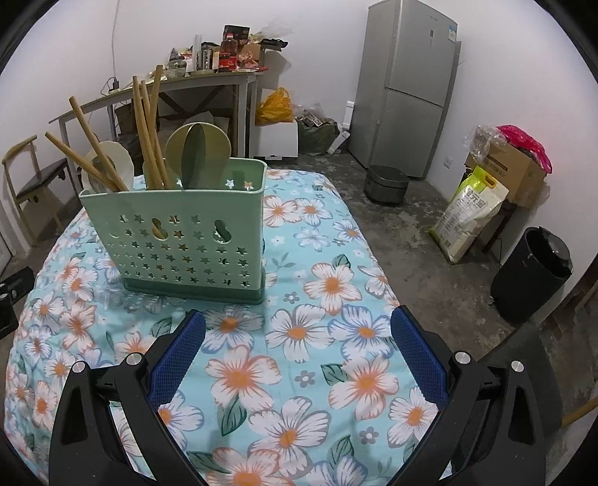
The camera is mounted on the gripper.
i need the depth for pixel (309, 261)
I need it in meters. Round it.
0.29 meters

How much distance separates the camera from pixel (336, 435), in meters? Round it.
0.15 meters

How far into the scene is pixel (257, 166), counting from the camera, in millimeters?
194 millimeters

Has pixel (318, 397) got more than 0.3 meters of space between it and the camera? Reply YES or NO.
NO

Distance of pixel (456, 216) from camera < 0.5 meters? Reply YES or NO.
NO

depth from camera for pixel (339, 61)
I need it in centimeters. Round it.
157 centimeters

